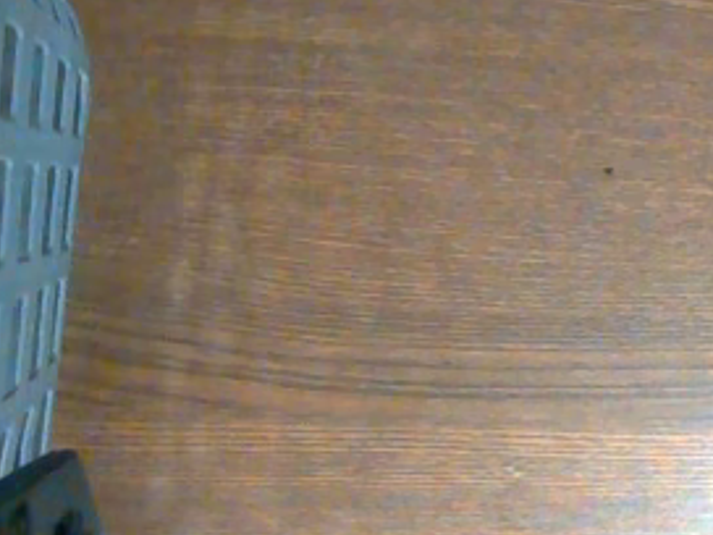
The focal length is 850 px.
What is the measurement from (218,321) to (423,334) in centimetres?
7.9

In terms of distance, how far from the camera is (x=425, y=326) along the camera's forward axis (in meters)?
0.346

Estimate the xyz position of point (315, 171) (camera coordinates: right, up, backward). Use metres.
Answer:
(-0.015, 0.038, -0.344)

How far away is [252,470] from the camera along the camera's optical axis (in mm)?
353

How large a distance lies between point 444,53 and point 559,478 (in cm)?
18.0

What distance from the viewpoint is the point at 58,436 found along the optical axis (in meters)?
0.354

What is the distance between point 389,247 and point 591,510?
0.448ft

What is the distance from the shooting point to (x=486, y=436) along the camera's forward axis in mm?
348

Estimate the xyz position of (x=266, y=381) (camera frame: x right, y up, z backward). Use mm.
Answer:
(-33, -44, -350)

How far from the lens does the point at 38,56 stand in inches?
10.02

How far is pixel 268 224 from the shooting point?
34.6 centimetres

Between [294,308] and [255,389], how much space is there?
0.114 feet

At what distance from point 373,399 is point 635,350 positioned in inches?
4.28

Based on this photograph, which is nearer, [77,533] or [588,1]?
[77,533]

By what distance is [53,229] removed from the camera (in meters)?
0.304

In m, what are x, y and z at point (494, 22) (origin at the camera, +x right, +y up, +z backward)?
(0.055, 0.100, -0.336)

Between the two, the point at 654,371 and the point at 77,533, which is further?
the point at 654,371

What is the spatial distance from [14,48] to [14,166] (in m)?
0.031

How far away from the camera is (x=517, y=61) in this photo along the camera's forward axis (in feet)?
1.105

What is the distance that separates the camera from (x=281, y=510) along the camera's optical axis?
35.3 cm

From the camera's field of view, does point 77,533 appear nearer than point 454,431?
Yes
